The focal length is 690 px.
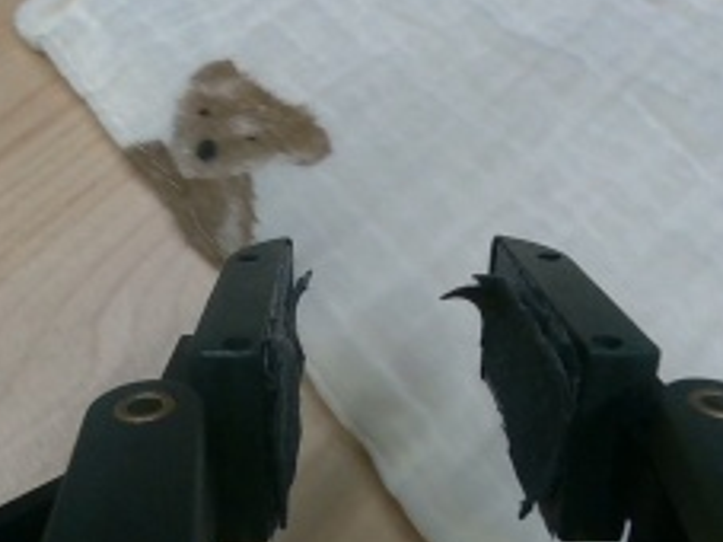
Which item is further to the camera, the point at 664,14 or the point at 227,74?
the point at 664,14

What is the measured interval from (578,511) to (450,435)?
0.197 ft

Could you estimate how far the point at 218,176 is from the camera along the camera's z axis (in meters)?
0.157

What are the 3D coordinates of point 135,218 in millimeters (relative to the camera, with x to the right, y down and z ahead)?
(-50, -12, 151)

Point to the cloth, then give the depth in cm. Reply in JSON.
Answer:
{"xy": [654, 116], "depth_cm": 17.5}

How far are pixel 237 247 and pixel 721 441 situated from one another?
0.349ft

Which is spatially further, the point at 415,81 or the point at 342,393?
the point at 415,81

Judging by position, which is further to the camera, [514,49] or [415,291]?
[514,49]

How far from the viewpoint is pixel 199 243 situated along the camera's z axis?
150 mm

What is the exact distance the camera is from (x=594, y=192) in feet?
0.536

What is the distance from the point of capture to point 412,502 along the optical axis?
5.09 inches

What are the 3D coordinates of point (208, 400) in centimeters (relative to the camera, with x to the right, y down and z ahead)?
(-1.7, 1.5, 7.7)

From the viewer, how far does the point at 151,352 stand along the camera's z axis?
13.8 centimetres

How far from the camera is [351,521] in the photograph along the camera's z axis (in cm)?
12.7

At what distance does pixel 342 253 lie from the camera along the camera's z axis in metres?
0.151

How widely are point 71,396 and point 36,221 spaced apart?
0.041 meters

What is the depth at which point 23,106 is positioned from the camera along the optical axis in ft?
0.530

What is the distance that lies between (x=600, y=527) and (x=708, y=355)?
8.5cm
